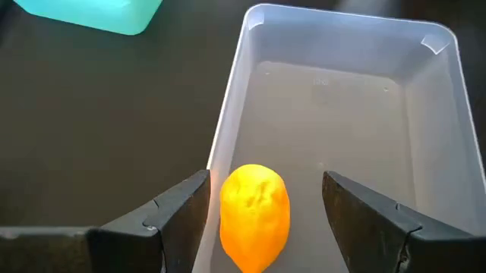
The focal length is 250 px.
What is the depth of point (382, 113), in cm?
25.7
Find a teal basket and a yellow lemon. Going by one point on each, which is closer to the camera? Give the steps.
Teal basket: pixel (120, 16), depth ≈ 27.5 cm
Yellow lemon: pixel (255, 204), depth ≈ 17.0 cm
Depths: 17.0 < 27.5
Closer to the camera: yellow lemon
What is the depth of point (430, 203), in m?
0.209
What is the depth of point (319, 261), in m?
0.203
